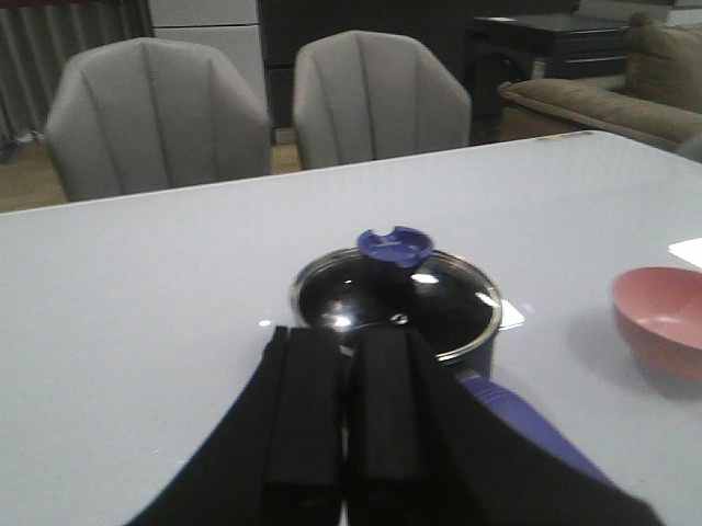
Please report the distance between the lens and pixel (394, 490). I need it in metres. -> 0.078 m
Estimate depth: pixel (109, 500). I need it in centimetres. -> 37.9 cm
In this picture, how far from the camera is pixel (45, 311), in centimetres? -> 58.3 cm
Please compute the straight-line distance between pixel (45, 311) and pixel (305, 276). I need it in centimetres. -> 31.3 cm
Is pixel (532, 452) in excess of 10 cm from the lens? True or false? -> false
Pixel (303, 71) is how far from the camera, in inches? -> 52.5 in
